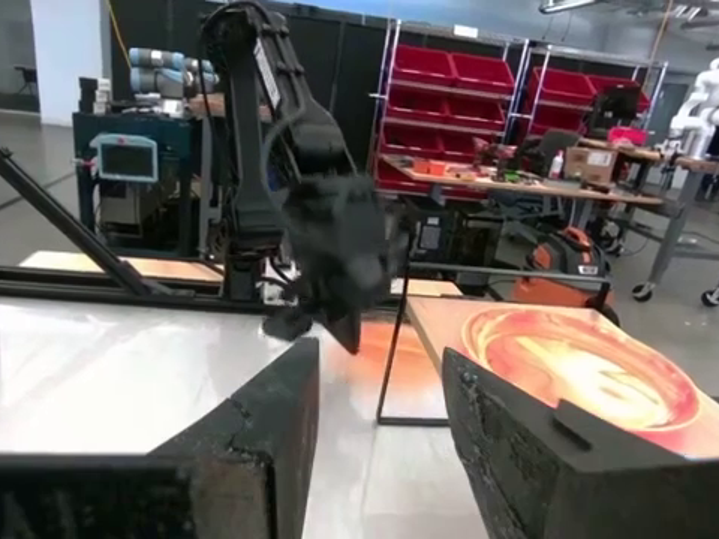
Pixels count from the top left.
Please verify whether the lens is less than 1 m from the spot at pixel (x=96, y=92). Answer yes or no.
no
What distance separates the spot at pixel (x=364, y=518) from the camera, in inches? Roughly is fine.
It's roughly 15 in from the lens.
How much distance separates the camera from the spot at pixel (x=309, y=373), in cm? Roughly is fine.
Close to 9 cm.
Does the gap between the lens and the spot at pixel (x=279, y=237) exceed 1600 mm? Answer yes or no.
no
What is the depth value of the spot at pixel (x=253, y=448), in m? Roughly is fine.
Estimated at 0.06 m.
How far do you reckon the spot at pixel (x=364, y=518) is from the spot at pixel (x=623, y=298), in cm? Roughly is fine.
~342 cm
